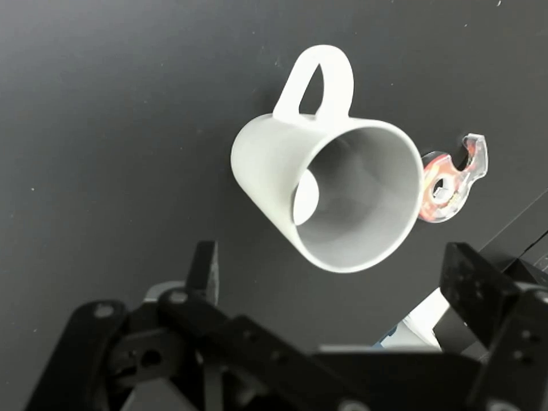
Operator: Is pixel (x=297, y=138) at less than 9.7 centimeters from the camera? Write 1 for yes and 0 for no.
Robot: 0
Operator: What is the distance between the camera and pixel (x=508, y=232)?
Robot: The depth is 68.1 centimeters.
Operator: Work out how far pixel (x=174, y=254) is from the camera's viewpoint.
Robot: 33.4 centimeters or so.
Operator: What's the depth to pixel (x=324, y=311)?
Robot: It's about 41.3 centimeters away.
